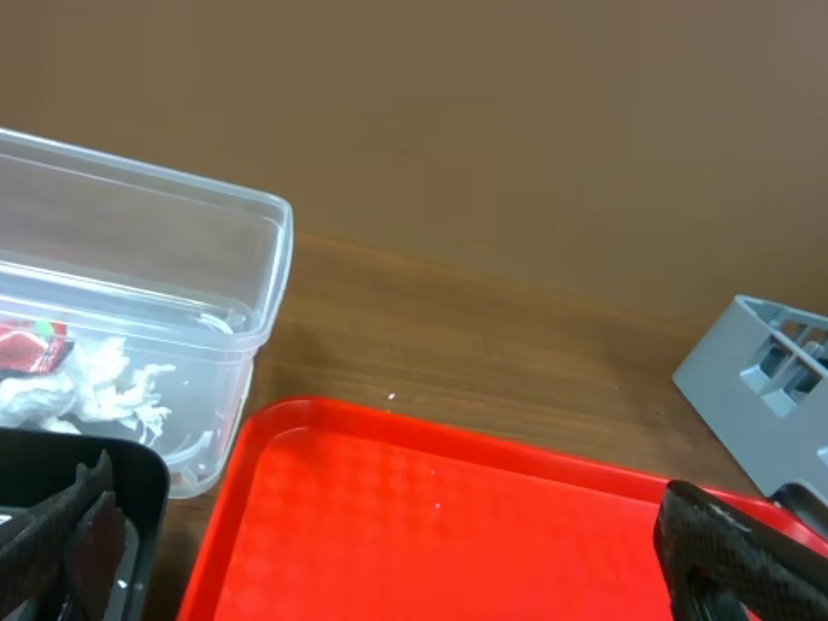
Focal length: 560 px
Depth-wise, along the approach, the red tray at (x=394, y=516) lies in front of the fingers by 0.159 m.
